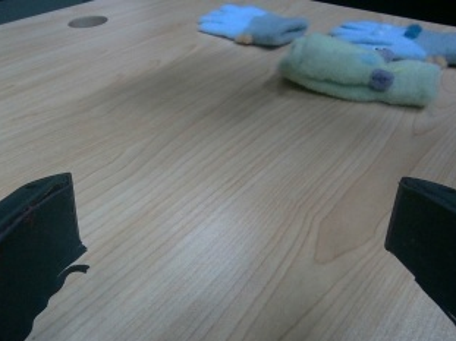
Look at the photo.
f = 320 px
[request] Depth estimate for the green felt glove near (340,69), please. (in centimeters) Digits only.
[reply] 23.4
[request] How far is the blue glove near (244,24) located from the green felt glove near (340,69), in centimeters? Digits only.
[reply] 15.3
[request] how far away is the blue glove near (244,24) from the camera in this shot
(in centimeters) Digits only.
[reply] 34.6
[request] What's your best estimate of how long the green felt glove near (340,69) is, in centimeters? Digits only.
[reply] 10.9
